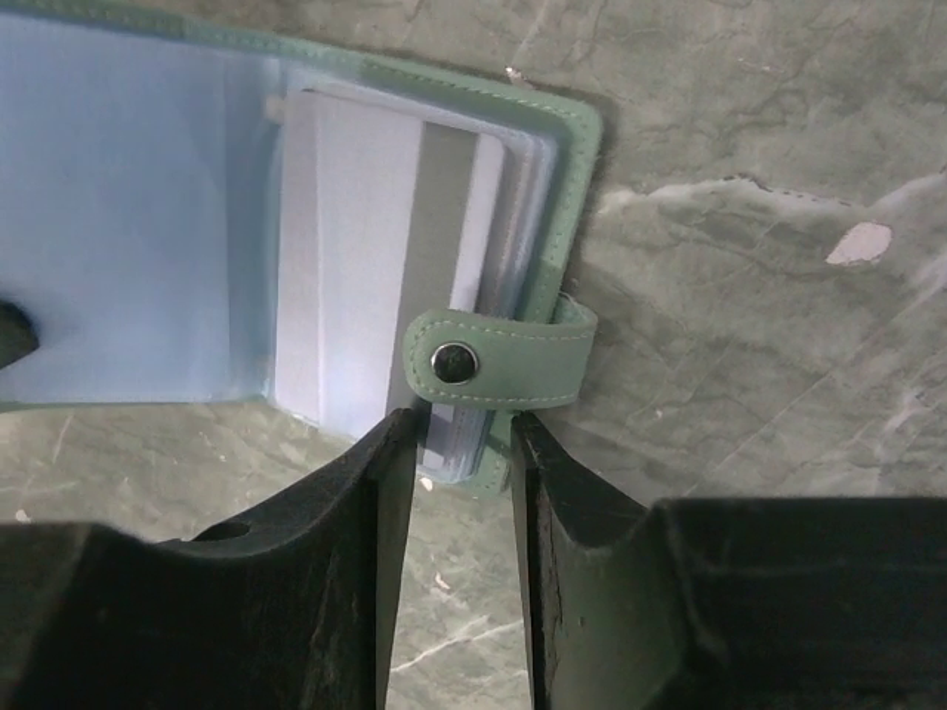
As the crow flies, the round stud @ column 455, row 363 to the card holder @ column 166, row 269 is 0.08 m.
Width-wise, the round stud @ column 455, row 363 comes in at 0.01 m.
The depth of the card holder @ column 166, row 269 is 0.14 m.
